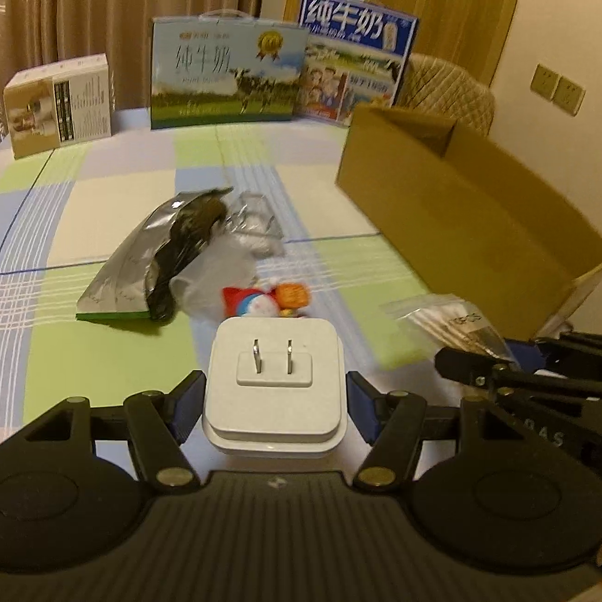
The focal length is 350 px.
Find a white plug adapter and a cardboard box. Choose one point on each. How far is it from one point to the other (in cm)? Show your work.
White plug adapter: at (276, 389), depth ~ 13.4 cm
Cardboard box: at (476, 224), depth ~ 27.1 cm
Offset across the image ~ 20.6 cm
Depth offset = 27.1 - 13.4 = 13.7 cm
Straight-line distance = sqrt(offset across the image**2 + depth offset**2) = sqrt(20.6**2 + 13.7**2) = 24.7 cm
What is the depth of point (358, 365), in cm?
28.0
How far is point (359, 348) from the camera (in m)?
0.29
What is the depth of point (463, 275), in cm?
30.1
